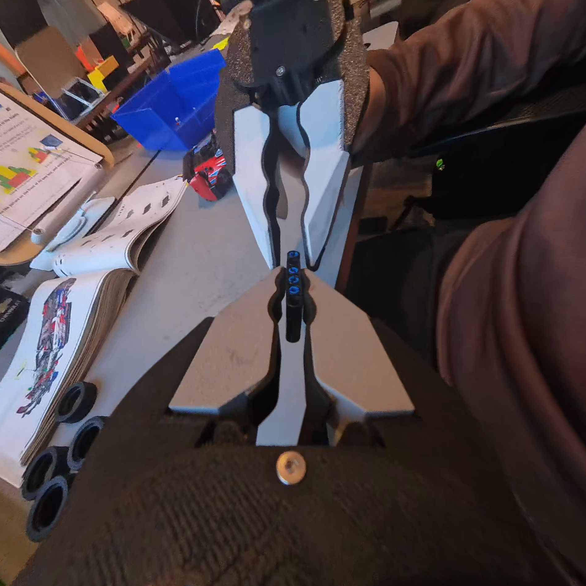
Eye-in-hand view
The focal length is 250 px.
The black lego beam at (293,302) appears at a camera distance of 12 cm.
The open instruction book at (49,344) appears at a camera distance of 35 cm.
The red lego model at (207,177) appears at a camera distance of 39 cm.
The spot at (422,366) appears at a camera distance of 8 cm.
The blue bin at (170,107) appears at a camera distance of 74 cm.
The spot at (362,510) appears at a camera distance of 4 cm.
